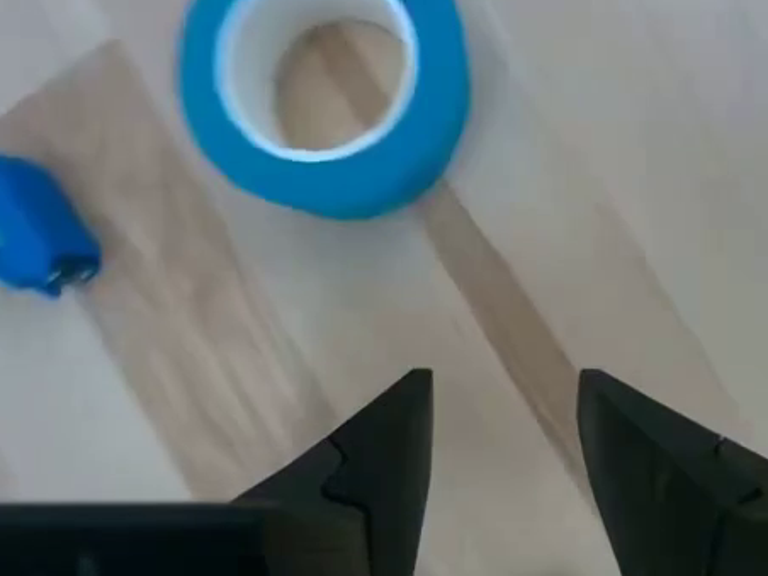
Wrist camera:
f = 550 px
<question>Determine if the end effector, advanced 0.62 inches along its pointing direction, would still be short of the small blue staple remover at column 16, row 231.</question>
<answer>Yes</answer>
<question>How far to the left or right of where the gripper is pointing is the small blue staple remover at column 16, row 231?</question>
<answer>4.5 inches to the left</answer>
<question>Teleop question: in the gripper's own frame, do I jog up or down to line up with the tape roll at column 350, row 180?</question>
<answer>Up</answer>
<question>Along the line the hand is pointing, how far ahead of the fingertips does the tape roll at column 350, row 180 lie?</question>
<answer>0.7 inches</answer>
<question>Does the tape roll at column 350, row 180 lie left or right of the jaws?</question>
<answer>Left</answer>
